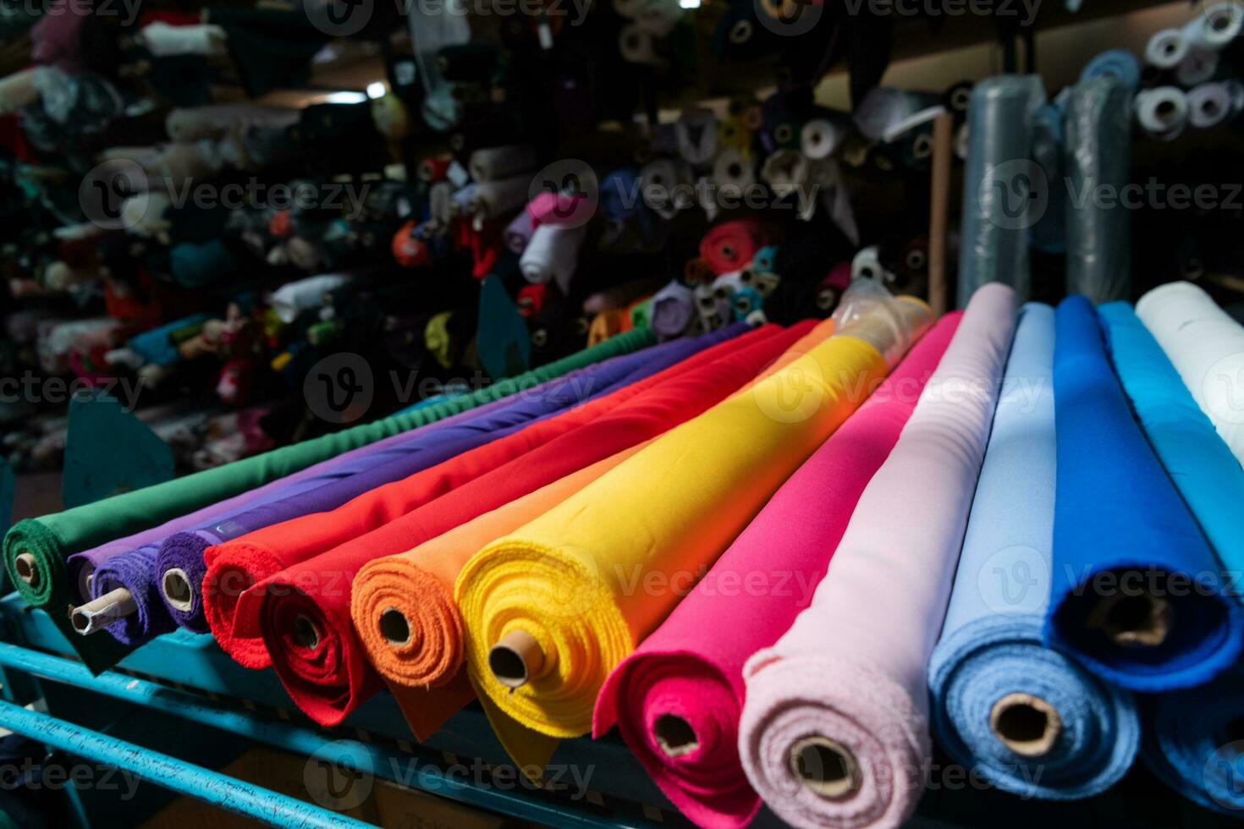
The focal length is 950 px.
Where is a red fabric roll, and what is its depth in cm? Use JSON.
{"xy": [377, 511], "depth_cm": 147.5}
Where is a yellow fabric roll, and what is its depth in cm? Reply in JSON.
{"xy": [647, 535], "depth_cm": 120.2}
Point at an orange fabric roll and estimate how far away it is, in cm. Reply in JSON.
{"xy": [433, 606], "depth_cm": 118.9}
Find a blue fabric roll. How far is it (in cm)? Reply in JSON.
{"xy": [1018, 612], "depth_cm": 98.8}
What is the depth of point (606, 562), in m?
1.13
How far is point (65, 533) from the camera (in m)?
1.55
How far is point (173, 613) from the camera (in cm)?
143.6
